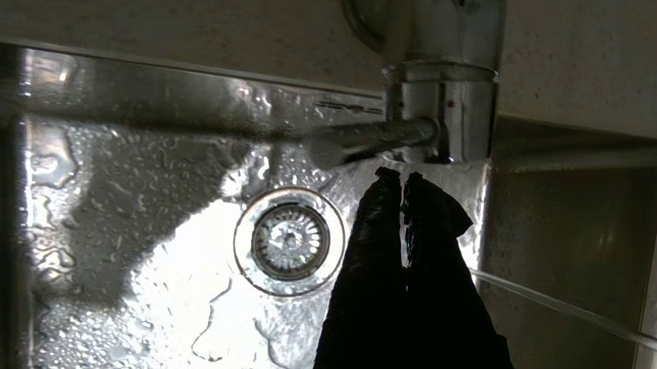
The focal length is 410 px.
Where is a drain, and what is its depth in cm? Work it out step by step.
Position in the image: (290, 227)
Opposite edges: (289, 188), (289, 295)
Apparent size = 295 - 188 = 107 px
True size ≈ 11.4 cm
Depth = focal length * true size / apparent size = 410 * 11.4 / 107 = 43.7 cm
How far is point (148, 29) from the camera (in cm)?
18.3
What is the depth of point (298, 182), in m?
0.419
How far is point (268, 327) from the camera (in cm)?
43.2
